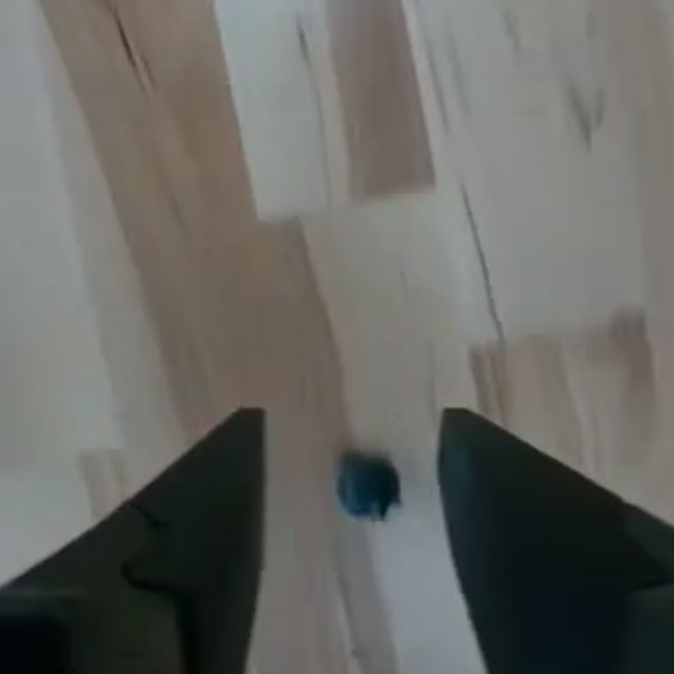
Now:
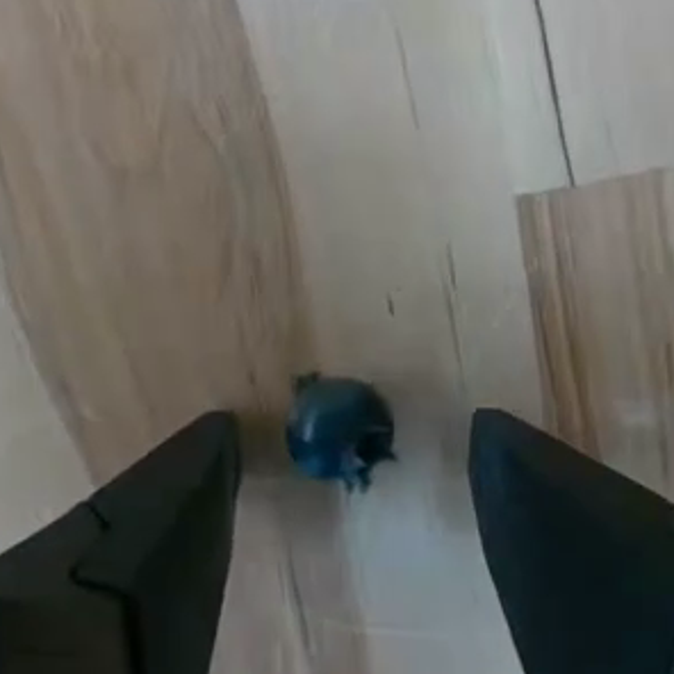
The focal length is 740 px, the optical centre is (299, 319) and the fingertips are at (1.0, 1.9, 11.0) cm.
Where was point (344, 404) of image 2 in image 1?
[371, 473]
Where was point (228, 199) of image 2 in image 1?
[302, 353]
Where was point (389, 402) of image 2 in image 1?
[397, 471]
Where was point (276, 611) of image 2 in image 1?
[330, 597]
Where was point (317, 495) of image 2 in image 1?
[354, 523]
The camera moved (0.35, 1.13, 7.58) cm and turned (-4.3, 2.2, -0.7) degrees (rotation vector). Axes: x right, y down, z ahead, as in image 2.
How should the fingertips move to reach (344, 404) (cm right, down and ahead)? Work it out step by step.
Same point in image 1: (371, 473)
Lens distortion: small, but there's too little parallax to triangulate reliably
Depth by eye: about 10.5 cm
Right of the camera = (x - centre x) * depth / focal length = (344 - 299) * 10.5 / 740 = 0.6 cm
Down from the camera = (y - centre y) * depth / focal length = (404 - 319) * 10.5 / 740 = 1.2 cm
From the fingertips = (right, down, depth) - fingertips = (0.6, 1.2, 10.5) - (1.0, 1.9, 11.0) = (-0.4, -0.7, -0.5) cm
Is that point where the fingertips would close? yes
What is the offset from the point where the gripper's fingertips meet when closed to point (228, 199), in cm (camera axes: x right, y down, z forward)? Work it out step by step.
Same point in image 1: (302, 353)
Lens distortion: small
With the camera's turn undone = (302, 353) rotated by (4.3, -2.2, 0.7) degrees = (273, 297)
Disparity in y = 297 - 199 = 98 px
Pixels from centre = 297 - 319 = -22 px
Depth = (focal length * move down - pixels from centre * move ahead) / disparity = (740 * 1.13 - (-22) * 7.58) / 98 = (836.2 - (-166.76)) / 98 = 1002.96 / 98 = 10.2 cm
Right of the camera = (x - centre x) * depth / focal length = (228 - 299) * 10.2 / 740 = -1.0 cm
Down from the camera = (y - centre y) * depth / focal length = (199 - 319) * 10.2 / 740 = -1.7 cm
From the fingertips = (right, down, depth) - fingertips = (-1.0, -1.7, 10.2) - (1.0, 1.9, 11.0) = (-2.0, -3.6, -0.8) cm
Is that point where the fingertips would close? no
